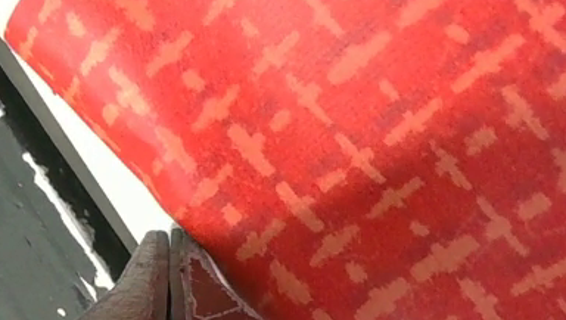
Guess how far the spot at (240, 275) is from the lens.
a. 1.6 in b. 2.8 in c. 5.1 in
c.
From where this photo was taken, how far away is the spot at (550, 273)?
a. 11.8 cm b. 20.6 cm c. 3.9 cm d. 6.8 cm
a.
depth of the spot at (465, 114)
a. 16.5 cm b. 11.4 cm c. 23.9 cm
b.
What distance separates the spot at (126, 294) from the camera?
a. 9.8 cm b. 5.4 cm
a.
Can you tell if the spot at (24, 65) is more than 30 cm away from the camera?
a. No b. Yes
a.
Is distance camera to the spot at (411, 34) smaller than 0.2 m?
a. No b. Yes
b.
